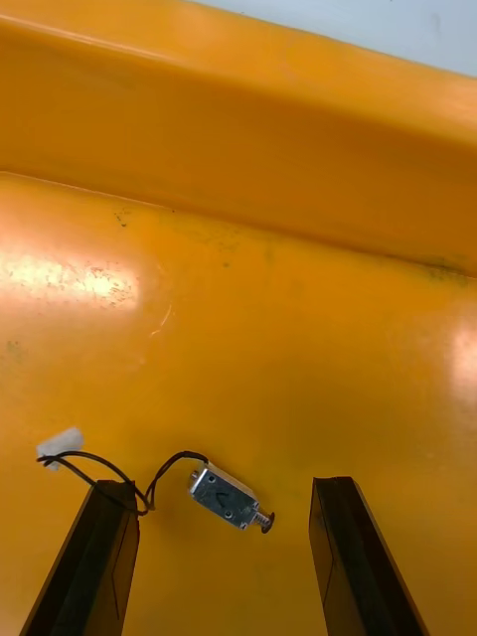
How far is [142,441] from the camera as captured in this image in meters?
0.13

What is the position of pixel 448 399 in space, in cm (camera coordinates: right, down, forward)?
(8.0, 3.3, 14.0)

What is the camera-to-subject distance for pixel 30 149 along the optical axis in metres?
0.12

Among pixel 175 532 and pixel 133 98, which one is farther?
pixel 175 532

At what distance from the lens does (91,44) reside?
2.85 inches

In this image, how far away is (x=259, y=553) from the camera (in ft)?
0.42

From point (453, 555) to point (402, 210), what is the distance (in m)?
0.12

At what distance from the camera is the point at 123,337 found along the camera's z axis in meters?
0.13

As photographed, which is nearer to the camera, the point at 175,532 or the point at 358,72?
the point at 358,72

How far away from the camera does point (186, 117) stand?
0.286ft

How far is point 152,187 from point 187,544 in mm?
116

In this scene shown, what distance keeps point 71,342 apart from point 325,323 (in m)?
0.09

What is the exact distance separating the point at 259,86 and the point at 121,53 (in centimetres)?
2.7

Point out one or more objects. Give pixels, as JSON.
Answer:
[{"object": "thin black wire", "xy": [177, 456]}, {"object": "white plug", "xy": [59, 446]}]

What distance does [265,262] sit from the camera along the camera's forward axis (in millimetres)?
139

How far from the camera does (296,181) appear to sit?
0.344ft

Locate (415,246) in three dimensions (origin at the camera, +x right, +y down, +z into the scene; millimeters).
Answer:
(63, -21, 131)
